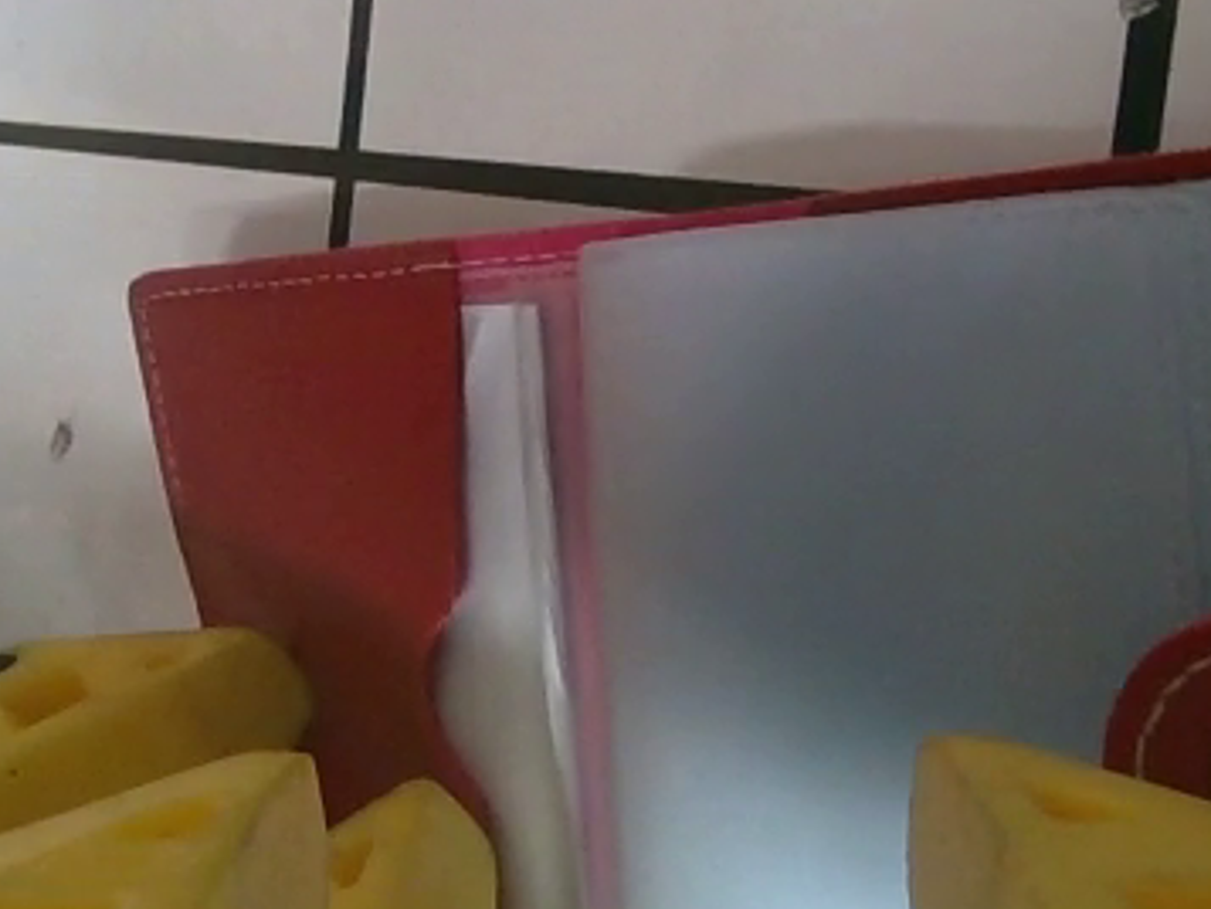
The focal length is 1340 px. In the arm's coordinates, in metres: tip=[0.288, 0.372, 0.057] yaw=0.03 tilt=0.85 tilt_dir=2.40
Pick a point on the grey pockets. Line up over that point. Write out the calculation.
Grey pockets: pixel (958, 513)
Going straight down, the gripper lands at: (831, 737)
Gap right in the image ≈ 0.014 m
Gap up in the image ≈ 0.020 m
Image right, in the arm's axes = (cos(yaw), sin(yaw)) = (cos(0.03), sin(0.03)) = (1.000, 0.030)
Image up, in the arm's axes = (-sin(yaw), cos(yaw)) = (-0.030, 1.000)
Move = gap right × image right + gap up × image up = 0.014 × (1.000, 0.030) + 0.020 × (-0.030, 1.000) = (0.013, 0.020) m
Target = tip + move = (0.288, 0.372) + (0.013, 0.020) = (0.301, 0.392) m
Length of the move = √(0.013² + 0.020²) = 0.024 m
Lined up before moving (within 0.02 m)? 0.024 ≥ 0.02, so no
